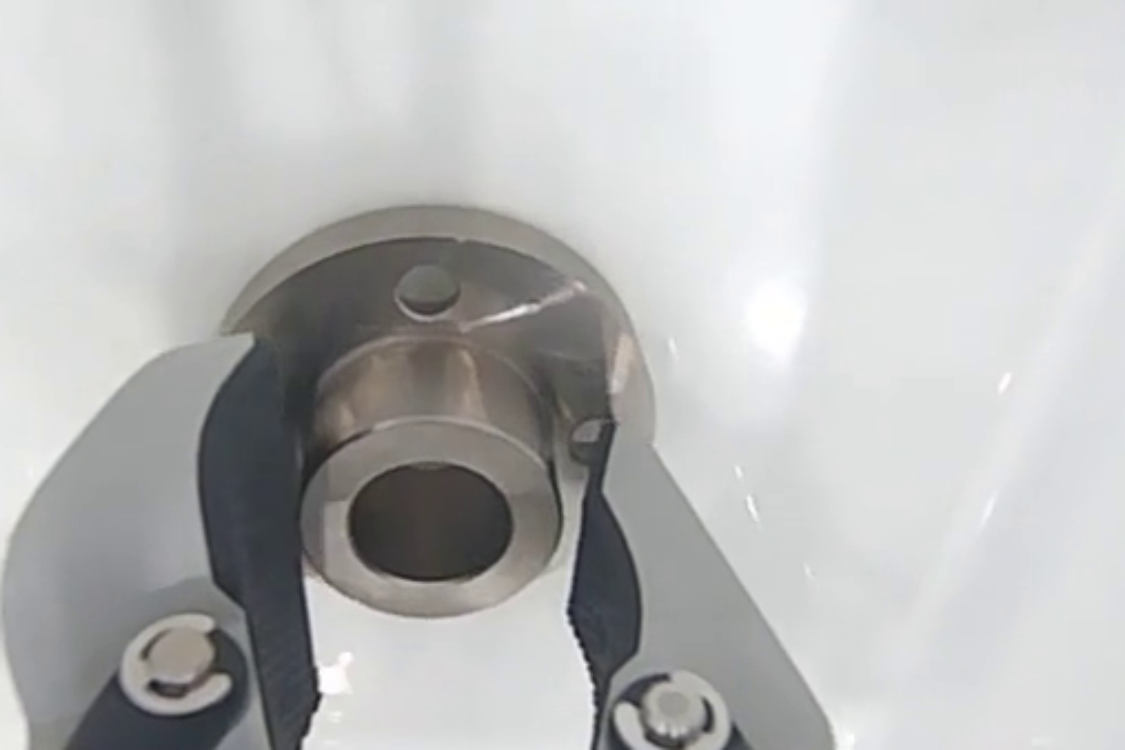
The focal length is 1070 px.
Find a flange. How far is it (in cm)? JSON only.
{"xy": [449, 349], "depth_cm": 12.5}
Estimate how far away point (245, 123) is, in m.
0.115
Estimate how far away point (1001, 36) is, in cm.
11.1
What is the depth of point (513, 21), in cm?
10.9
